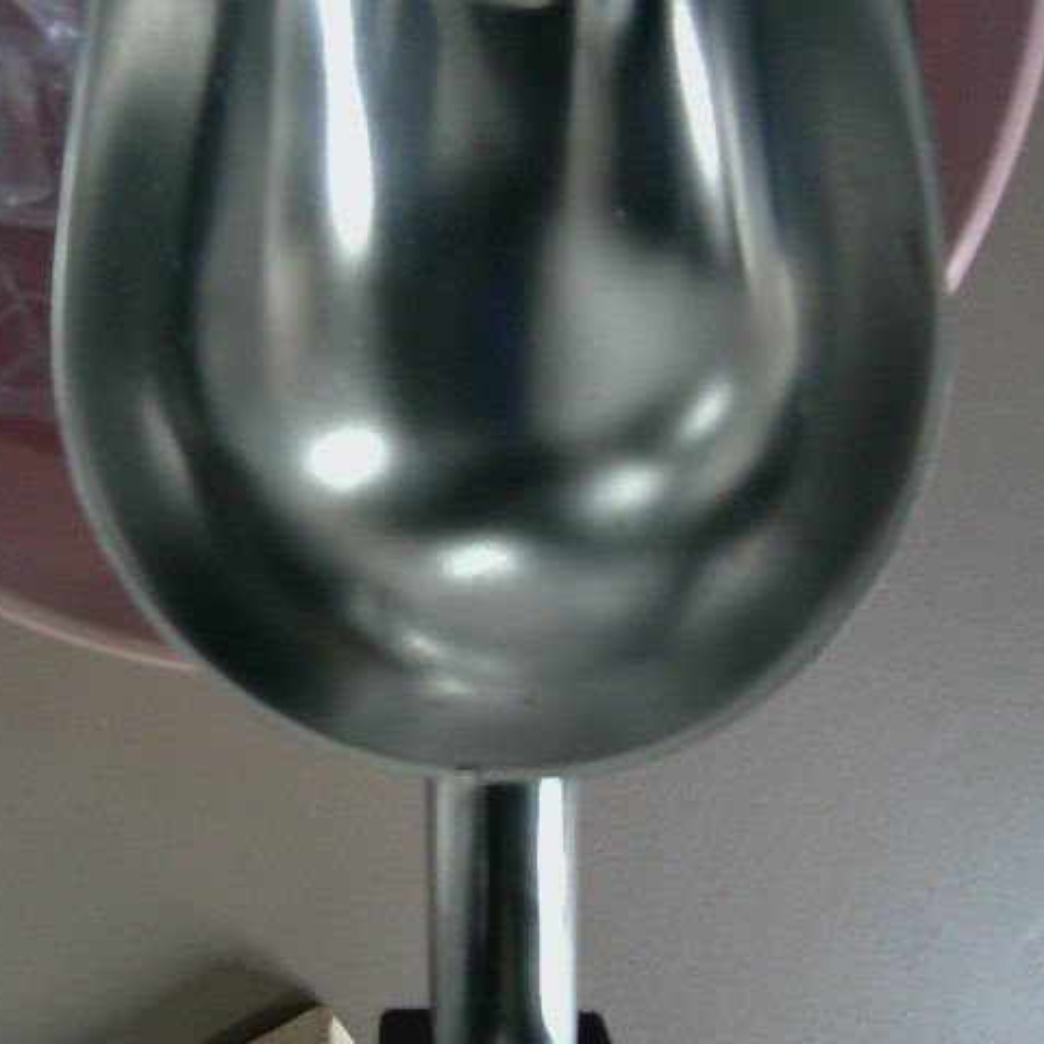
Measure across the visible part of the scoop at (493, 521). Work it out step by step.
Actual span ≈ 9.6 cm
Endpoints: (92, 521), (899, 521)
Span in pixels = 899 - 92 = 807 px
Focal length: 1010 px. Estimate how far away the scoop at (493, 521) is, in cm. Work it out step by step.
Distance = focal length × actual span / span in pixels = 1010 × 9.6 / 807 = 12.0 cm
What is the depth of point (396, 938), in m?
0.259
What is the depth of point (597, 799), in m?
0.256
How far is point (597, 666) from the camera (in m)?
0.118
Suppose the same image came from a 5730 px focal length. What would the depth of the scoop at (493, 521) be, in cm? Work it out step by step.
Distance = focal length × actual span / span in pixels = 5730 × 9.6 / 807 = 68.2 cm
